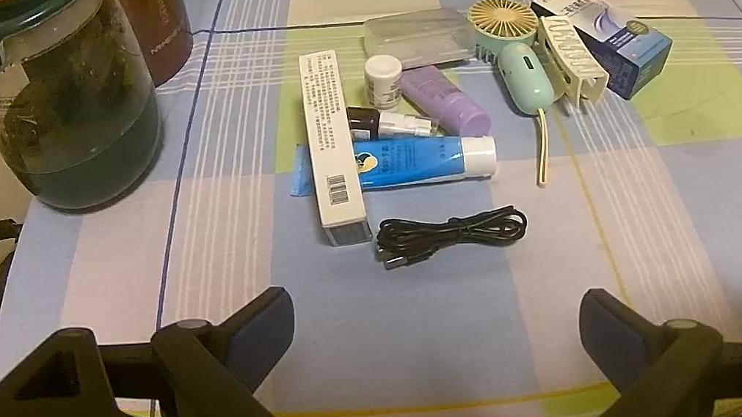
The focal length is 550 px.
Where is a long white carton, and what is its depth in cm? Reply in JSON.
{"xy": [331, 146], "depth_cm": 32.9}
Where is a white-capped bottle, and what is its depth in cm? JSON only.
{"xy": [382, 80], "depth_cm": 38.1}
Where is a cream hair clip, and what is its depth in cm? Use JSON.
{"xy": [571, 62], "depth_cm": 40.9}
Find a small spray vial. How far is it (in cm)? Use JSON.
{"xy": [390, 122], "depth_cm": 38.4}
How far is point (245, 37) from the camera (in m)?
0.472
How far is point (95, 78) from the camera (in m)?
0.279
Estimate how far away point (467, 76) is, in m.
0.454
